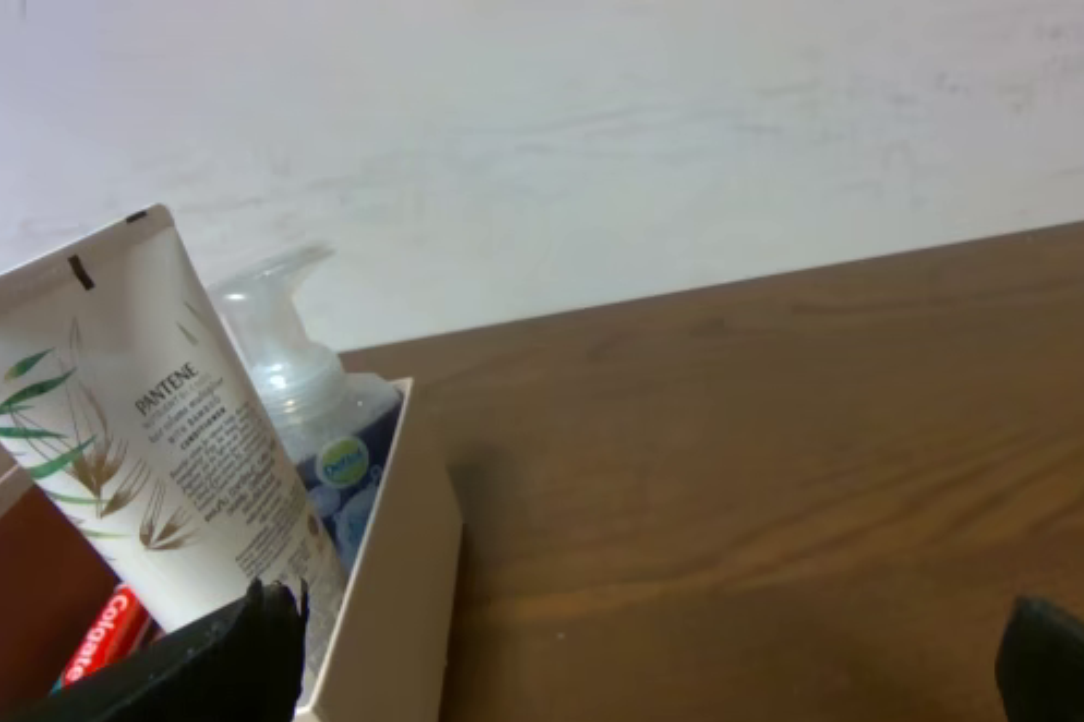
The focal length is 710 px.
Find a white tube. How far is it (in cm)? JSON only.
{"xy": [103, 382], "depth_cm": 17.1}
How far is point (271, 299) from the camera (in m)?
0.284
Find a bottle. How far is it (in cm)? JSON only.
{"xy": [332, 406], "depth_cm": 30.0}
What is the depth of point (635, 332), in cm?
56.3
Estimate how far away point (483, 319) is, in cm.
60.7
